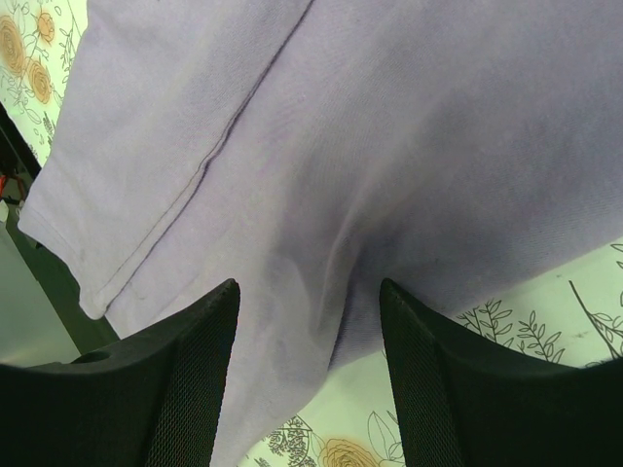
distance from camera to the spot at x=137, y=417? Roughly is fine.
0.06 m
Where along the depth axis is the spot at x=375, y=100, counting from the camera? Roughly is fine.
0.13 m
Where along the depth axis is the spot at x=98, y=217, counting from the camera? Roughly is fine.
0.26 m
